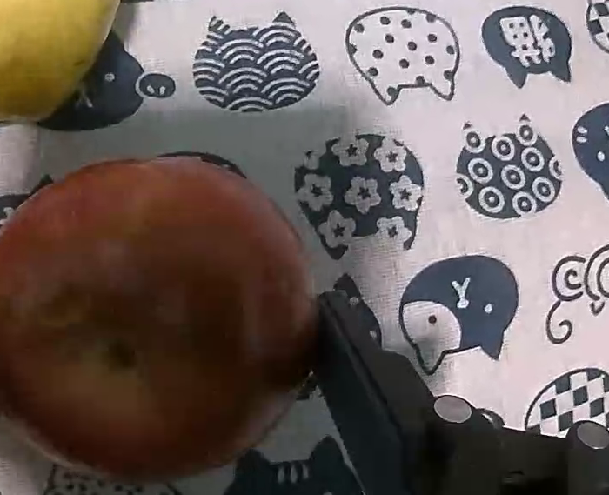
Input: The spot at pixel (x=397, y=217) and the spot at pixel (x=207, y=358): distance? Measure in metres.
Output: 0.090 metres
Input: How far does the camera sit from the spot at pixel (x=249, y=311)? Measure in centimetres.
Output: 9.4 centimetres
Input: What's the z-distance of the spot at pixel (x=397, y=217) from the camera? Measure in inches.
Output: 6.5 inches
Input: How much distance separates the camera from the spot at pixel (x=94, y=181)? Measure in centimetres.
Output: 9.3 centimetres
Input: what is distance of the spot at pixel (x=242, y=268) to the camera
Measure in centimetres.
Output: 9.4 centimetres
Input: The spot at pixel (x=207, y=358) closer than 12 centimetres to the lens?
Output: yes
